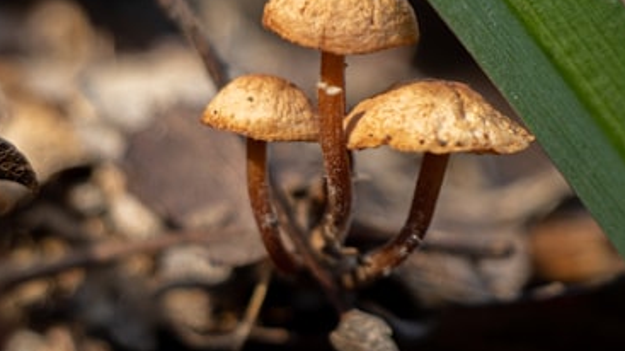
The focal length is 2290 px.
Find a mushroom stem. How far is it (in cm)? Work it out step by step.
Position in the image: (334, 147)
Edge pixels: (329, 51), (336, 247)
Apparent size = √((336 - 329)² + (247 - 51)²) = 196 px
Real size ≈ 1.1 cm
Distance = focal length · real size / apparent size = 2290 · 1.1 / 196 = 12.9 cm
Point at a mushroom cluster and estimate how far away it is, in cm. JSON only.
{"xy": [389, 118], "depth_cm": 12.6}
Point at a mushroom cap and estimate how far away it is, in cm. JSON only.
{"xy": [433, 121], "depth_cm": 12.5}
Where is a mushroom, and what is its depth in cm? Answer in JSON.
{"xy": [336, 33], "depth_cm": 12.5}
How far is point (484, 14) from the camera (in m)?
0.130
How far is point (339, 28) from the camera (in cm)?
12.5
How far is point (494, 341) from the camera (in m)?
0.147
